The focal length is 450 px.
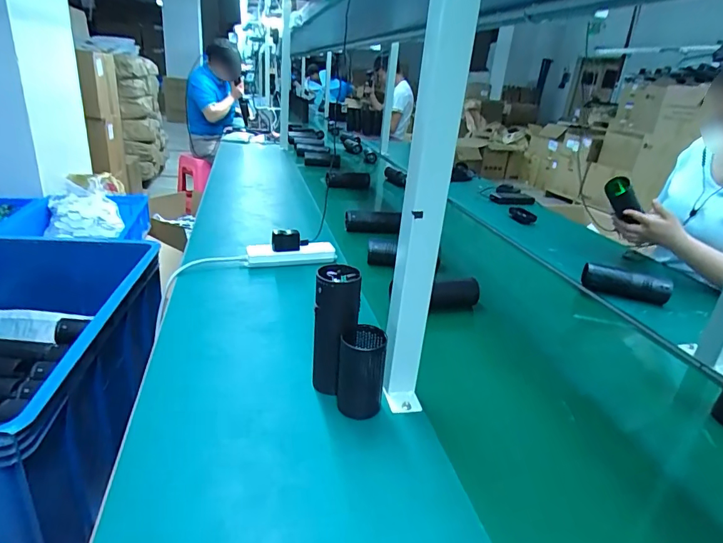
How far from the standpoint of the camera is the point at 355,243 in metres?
1.22

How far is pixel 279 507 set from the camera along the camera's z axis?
42.7 centimetres

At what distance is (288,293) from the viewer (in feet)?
2.70

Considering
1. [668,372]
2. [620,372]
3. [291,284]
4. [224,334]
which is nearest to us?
[224,334]

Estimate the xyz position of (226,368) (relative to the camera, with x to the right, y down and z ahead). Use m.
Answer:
(-0.185, 0.133, 0.617)

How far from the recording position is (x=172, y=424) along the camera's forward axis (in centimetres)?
53.5

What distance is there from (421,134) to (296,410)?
13.73 inches

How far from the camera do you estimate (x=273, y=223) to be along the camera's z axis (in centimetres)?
121.2

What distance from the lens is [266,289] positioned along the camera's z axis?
826mm

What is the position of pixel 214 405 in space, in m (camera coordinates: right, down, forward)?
(-0.182, 0.166, 0.557)

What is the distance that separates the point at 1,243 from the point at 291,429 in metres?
0.81

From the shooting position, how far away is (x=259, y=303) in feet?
2.56

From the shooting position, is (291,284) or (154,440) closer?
(154,440)

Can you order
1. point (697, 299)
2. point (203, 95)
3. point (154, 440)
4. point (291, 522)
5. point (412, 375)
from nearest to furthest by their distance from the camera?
point (291, 522), point (154, 440), point (412, 375), point (697, 299), point (203, 95)

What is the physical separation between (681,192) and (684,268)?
0.19 metres

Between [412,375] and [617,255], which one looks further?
[617,255]

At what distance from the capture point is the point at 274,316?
0.74m

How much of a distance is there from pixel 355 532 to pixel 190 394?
0.29m

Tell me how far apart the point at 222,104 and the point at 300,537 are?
8.542ft

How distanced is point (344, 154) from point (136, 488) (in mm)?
2132

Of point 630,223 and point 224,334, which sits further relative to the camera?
point 630,223

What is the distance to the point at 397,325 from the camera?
55.7 cm

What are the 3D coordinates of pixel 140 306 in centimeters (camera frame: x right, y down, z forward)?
(-42.2, 6.7, 85.8)
